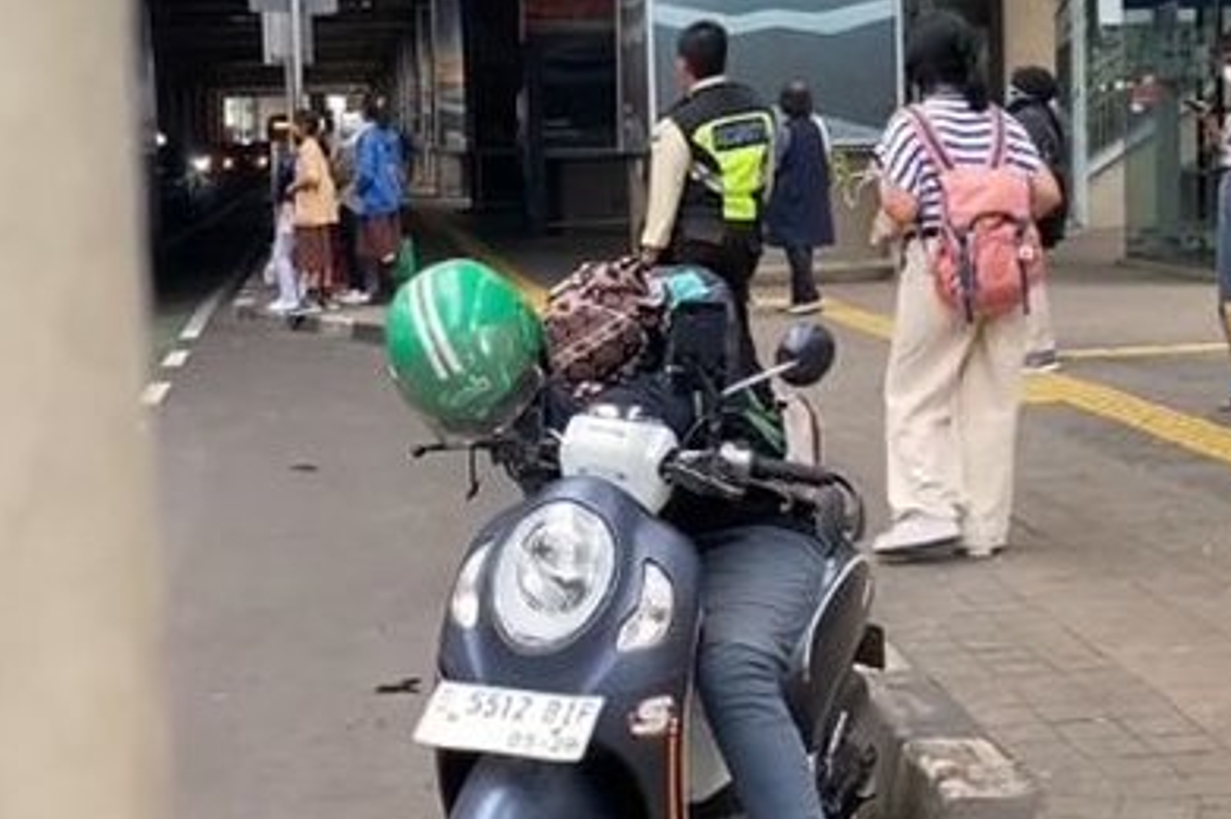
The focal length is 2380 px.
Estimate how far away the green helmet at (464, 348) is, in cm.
414.8
